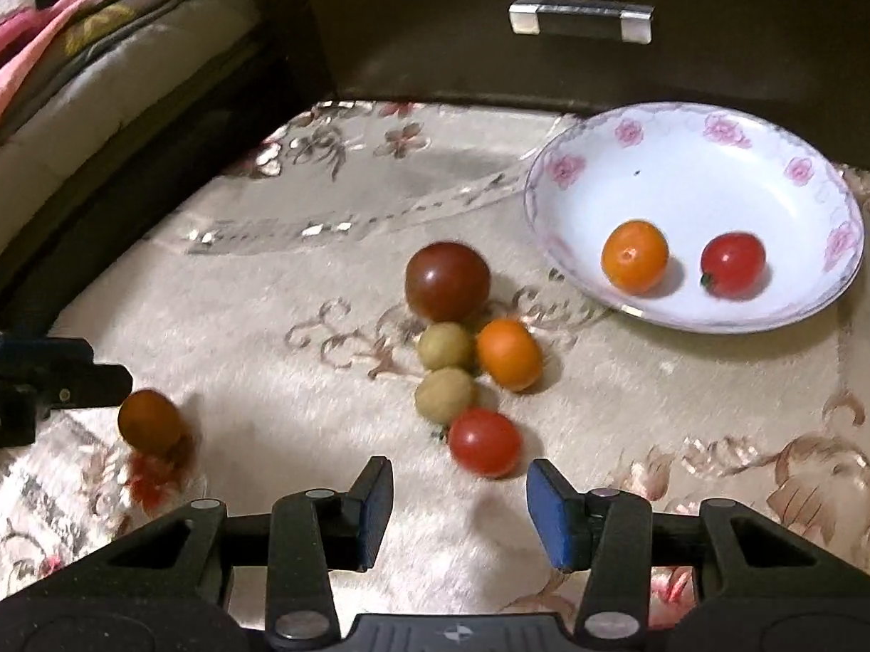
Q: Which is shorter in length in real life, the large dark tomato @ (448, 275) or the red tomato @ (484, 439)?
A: The red tomato
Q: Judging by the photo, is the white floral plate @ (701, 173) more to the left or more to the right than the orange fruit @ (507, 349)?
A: Right
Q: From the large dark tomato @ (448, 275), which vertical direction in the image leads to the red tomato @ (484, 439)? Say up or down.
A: Down
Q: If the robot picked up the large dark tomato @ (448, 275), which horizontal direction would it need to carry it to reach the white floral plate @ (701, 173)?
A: Right
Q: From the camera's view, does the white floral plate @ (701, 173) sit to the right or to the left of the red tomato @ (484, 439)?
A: Right
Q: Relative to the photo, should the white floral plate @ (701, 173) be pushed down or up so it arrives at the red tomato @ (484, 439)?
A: Down
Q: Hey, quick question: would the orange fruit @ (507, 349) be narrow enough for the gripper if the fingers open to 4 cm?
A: Yes
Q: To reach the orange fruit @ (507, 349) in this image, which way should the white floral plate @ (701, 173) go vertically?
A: Down
